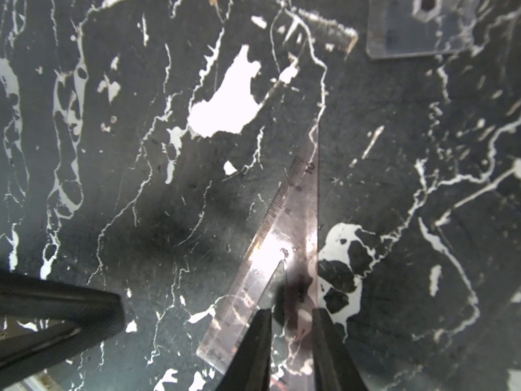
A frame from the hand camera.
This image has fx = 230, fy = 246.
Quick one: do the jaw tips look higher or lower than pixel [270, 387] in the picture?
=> Higher.
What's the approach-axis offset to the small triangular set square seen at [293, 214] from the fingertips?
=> 1.8cm.
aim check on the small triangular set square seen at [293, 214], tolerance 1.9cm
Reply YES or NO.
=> NO.
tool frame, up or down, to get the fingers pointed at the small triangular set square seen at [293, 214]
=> Up.
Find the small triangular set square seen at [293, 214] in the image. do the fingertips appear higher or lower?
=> Lower.
